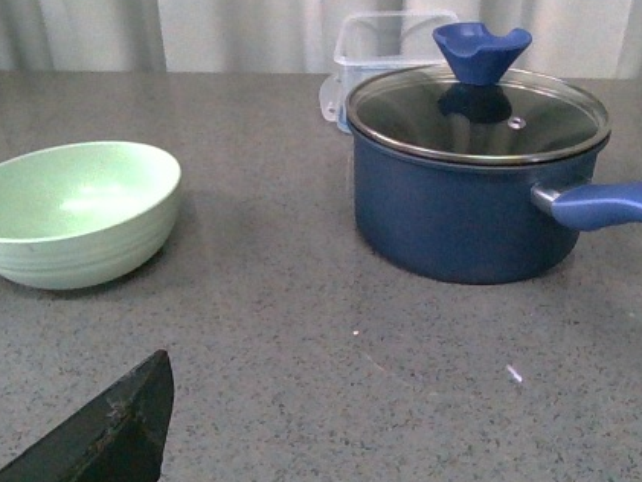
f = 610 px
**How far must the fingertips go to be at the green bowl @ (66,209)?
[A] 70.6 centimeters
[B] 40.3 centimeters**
B

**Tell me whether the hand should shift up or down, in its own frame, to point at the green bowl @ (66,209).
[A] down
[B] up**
A

